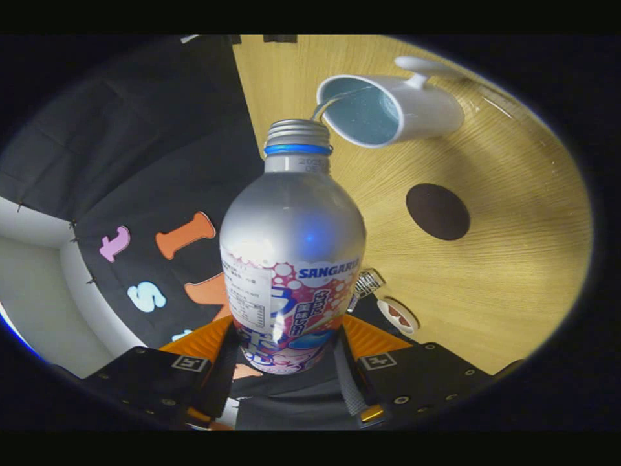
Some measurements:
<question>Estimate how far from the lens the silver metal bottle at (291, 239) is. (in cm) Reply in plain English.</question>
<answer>Seen from the camera, the silver metal bottle at (291, 239) lies at a depth of 6.9 centimetres.</answer>
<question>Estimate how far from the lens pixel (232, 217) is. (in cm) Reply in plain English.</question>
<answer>Seen from the camera, pixel (232, 217) lies at a depth of 7.7 centimetres.</answer>
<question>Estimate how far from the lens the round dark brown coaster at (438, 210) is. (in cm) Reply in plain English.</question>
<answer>Seen from the camera, the round dark brown coaster at (438, 210) lies at a depth of 20.3 centimetres.</answer>
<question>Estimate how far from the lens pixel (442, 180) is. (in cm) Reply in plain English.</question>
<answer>Seen from the camera, pixel (442, 180) lies at a depth of 17.3 centimetres.</answer>
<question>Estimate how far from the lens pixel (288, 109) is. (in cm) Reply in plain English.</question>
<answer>Seen from the camera, pixel (288, 109) lies at a depth of 29.2 centimetres.</answer>
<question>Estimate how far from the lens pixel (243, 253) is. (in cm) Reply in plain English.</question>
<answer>Seen from the camera, pixel (243, 253) lies at a depth of 7.2 centimetres.</answer>
